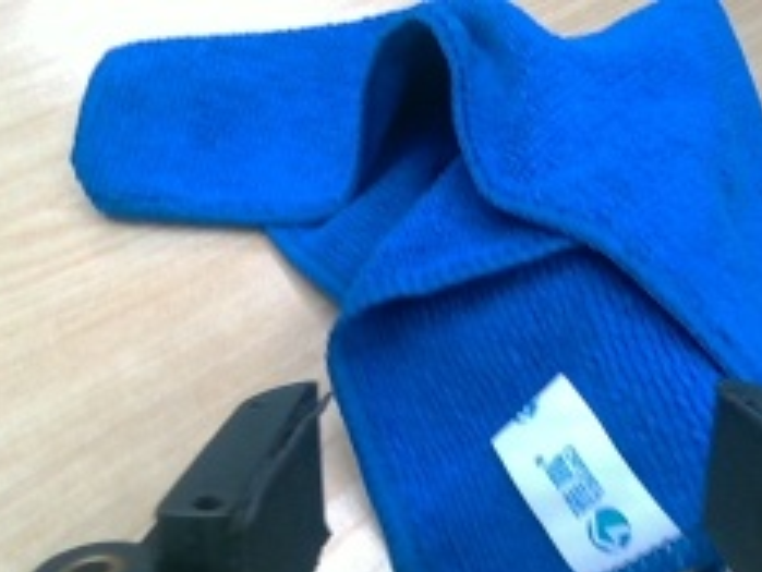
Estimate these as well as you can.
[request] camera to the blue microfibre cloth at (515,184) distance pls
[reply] 0.139 meters
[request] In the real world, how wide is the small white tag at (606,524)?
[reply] 0.019 meters
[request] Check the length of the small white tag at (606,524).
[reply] 0.034 meters
